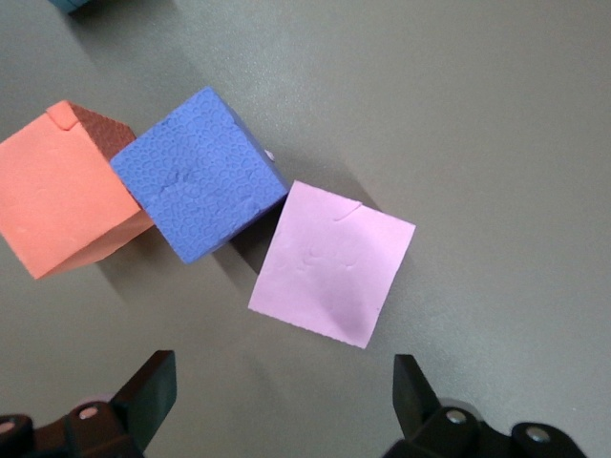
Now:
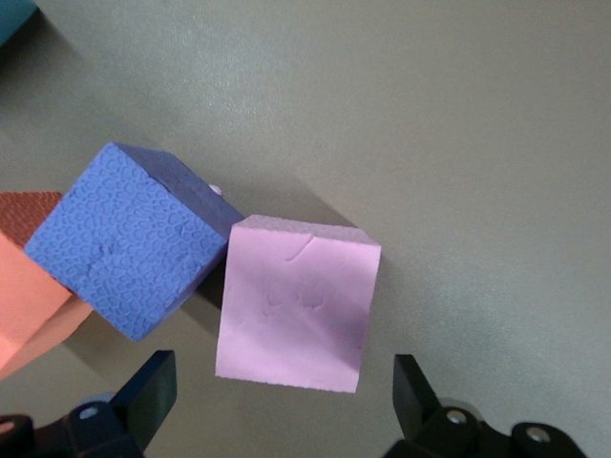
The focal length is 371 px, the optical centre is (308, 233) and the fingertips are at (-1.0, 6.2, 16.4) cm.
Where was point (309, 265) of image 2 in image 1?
[352, 229]
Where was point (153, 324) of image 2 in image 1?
[204, 251]
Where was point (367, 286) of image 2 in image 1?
[396, 257]
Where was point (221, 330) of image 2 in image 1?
[263, 269]
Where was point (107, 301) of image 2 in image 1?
[170, 222]
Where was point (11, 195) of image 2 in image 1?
[98, 115]
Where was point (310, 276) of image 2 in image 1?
[351, 238]
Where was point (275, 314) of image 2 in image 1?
[313, 264]
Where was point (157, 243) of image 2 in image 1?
[226, 181]
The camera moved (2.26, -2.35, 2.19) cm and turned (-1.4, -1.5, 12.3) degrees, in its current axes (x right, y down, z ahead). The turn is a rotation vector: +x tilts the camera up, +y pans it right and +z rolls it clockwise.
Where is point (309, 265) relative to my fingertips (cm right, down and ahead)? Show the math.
In image 1: (352, 229)
Lens distortion: small
Without the rotation = (352, 229) rotated by (1.4, 1.5, -12.3) degrees = (359, 210)
Parallax in y = 210 - 265 = -55 px
Pixels from centre = 210 - 233 = -23 px
Depth = (focal length * move down - pixels from centre * move ahead) / parallax = (371 * (-2.35) - (-23) * 2.19) / (-55) = (-871.85 - (-50.37)) / (-55) = -821.48 / (-55) = 14.9 cm
Right of the camera = (x - centre x) * depth / focal length = (309 - 308) * 14.9 / 371 = 0.0 cm
Down from the camera = (y - centre y) * depth / focal length = (265 - 233) * 14.9 / 371 = 1.3 cm
From the fingertips = (right, down, depth) - fingertips = (0.0, 1.3, 14.9) - (-1.0, 6.2, 16.4) = (1.0, -4.9, -1.5) cm
Would closing now pinch that exact spot? no
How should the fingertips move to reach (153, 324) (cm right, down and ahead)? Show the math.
In image 1: (204, 251)
Lens distortion: small
Without the rotation = (204, 251) rotated by (1.4, 1.5, -12.3) degrees = (220, 262)
Parallax in x = 220 - 153 = 67 px
Pixels from centre = 220 - 308 = -88 px
Depth = (focal length * move right - pixels from centre * move ahead) / parallax = (371 * 2.26 - (-88) * 2.19) / 67 = (838.46 - (-192.72)) / 67 = 1031.18 / 67 = 15.4 cm
Right of the camera = (x - centre x) * depth / focal length = (153 - 308) * 15.4 / 371 = -6.4 cm
Down from the camera = (y - centre y) * depth / focal length = (324 - 233) * 15.4 / 371 = 3.8 cm
From the fingertips = (right, down, depth) - fingertips = (-6.4, 3.8, 15.4) - (-1.0, 6.2, 16.4) = (-5.4, -2.4, -1.0) cm
Would closing now pinch that exact spot? no
